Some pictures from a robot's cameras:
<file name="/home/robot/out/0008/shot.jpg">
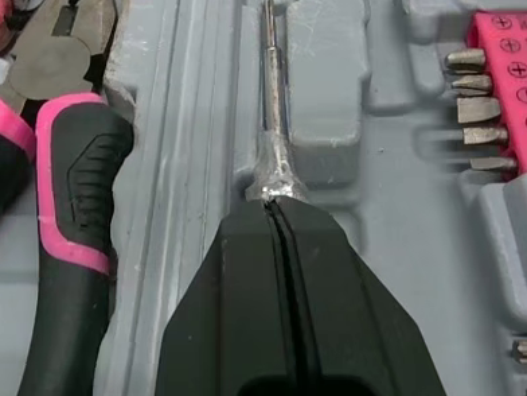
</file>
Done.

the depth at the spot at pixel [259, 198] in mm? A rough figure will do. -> The camera is 105 mm from the spot at pixel [259, 198].
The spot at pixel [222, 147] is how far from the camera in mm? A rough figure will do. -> Roughly 111 mm from the viewpoint.
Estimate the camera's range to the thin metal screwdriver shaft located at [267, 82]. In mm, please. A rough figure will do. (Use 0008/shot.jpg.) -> Approximately 123 mm.
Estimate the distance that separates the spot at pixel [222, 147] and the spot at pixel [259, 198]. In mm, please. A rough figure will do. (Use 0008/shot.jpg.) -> About 15 mm, straight-line.
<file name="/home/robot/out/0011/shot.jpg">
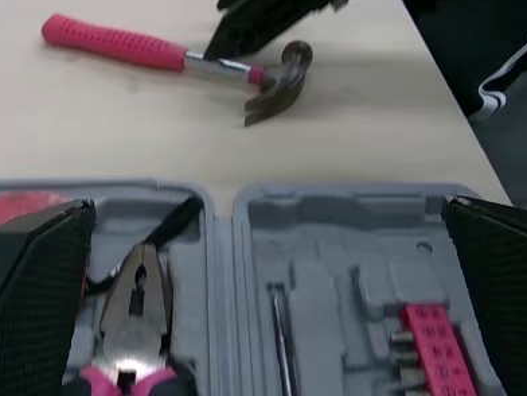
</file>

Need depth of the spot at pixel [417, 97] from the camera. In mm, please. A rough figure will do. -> Roughly 313 mm.
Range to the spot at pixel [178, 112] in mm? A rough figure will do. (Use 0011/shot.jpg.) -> Somewhere near 296 mm.
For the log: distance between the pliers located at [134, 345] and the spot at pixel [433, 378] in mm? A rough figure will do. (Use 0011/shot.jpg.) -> Looks like 110 mm.
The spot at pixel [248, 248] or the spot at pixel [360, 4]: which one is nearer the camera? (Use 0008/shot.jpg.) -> Going with the spot at pixel [248, 248].
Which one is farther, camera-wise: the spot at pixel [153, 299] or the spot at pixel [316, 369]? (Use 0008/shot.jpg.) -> The spot at pixel [153, 299] is the more distant one.
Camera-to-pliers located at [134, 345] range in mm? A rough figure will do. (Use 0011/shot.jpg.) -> Somewhere near 195 mm.
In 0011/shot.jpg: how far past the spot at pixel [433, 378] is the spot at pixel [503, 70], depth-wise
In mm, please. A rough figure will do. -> Depth difference is 723 mm.
